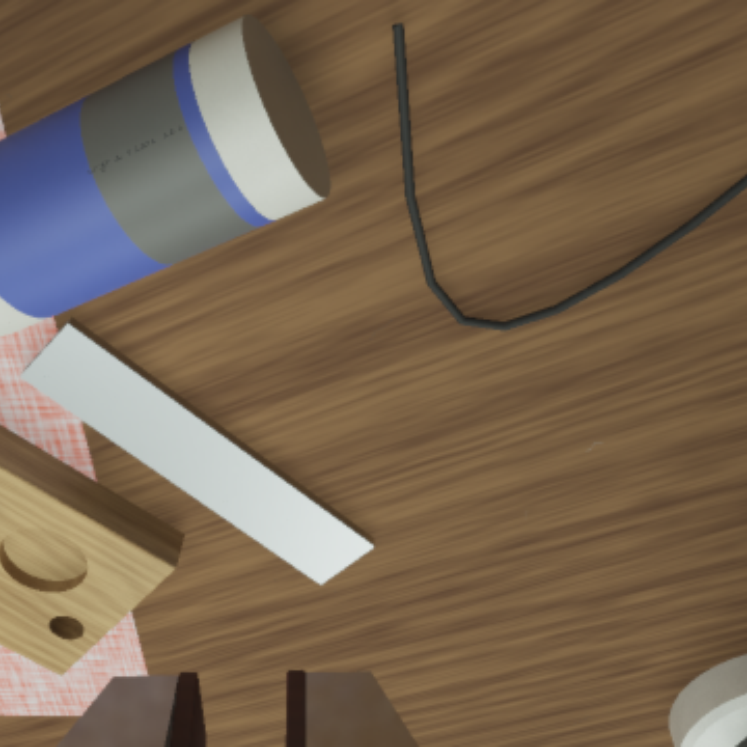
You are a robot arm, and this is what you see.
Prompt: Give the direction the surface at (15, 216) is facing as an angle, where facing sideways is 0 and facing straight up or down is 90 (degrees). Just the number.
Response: 65

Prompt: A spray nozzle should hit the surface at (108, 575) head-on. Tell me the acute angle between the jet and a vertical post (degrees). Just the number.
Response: 0

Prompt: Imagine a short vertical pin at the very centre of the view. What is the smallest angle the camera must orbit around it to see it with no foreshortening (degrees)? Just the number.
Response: 56

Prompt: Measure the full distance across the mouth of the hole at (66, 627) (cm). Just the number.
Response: 1.5

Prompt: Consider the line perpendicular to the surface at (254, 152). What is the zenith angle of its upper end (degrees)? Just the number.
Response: 1

